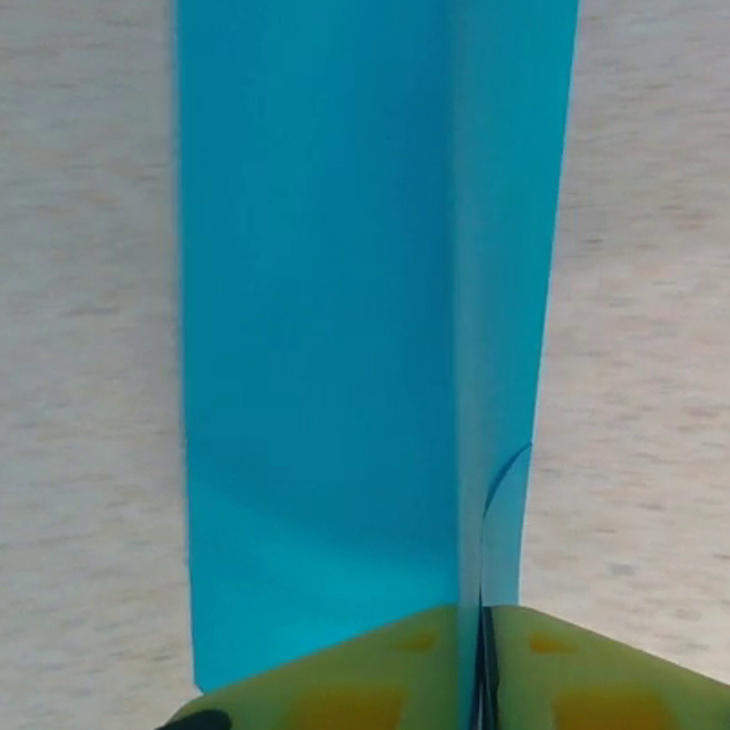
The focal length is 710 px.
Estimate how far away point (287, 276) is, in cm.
28.9
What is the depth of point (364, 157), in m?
0.29
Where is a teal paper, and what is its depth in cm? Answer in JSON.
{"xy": [373, 93], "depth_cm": 29.3}
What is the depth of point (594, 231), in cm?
28.2
